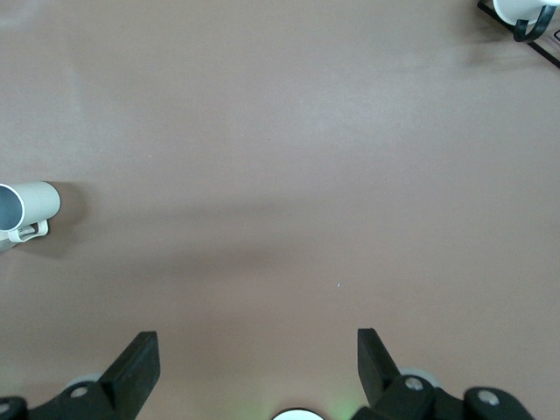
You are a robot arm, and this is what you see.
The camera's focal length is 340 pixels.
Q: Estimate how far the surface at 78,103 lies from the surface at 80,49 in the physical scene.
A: Around 9.6 centimeters.
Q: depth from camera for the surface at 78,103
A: Around 63.0 centimeters.
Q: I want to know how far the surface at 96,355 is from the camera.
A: Around 72.3 centimeters.
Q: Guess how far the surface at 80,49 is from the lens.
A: Around 61.2 centimeters.
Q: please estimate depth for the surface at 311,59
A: Around 59.5 centimeters.
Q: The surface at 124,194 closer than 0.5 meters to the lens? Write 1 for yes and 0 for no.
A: 0
